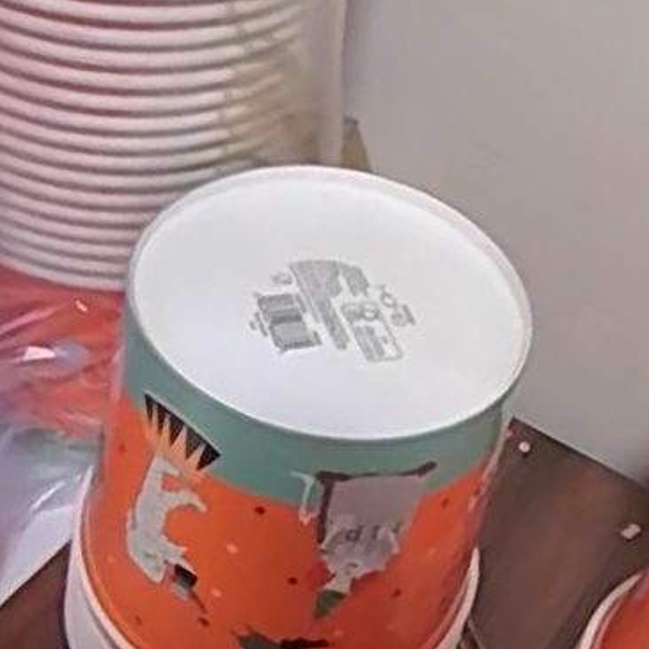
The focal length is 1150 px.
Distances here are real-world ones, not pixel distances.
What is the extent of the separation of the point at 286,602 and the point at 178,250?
123 millimetres

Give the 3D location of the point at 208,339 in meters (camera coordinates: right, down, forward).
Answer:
(-0.036, 0.005, 0.362)

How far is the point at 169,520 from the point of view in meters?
0.371

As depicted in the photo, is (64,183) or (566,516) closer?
(64,183)

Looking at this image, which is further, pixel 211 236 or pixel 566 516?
pixel 566 516

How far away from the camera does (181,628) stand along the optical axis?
1.284 ft

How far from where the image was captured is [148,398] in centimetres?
35.5

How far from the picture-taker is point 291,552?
1.182ft

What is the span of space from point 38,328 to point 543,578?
0.874ft

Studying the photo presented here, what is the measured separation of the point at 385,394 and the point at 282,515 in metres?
0.048

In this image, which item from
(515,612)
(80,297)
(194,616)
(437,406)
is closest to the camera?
(437,406)

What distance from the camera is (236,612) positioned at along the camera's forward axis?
1.246ft

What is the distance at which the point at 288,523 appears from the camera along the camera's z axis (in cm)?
35.3

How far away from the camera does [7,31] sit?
380mm

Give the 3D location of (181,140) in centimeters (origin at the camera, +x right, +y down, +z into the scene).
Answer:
(-5.2, -6.6, 42.1)

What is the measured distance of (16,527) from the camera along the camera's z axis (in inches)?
19.87

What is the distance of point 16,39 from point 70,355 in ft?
0.461

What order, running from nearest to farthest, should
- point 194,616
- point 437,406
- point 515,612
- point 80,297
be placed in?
point 437,406 → point 194,616 → point 80,297 → point 515,612

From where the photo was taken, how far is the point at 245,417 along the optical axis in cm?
33.8

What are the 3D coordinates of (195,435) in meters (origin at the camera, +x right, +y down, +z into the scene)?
(-0.039, 0.034, 0.347)

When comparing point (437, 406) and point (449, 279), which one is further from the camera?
point (449, 279)

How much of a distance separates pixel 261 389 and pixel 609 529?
0.294 metres

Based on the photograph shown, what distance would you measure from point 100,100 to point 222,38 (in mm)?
47
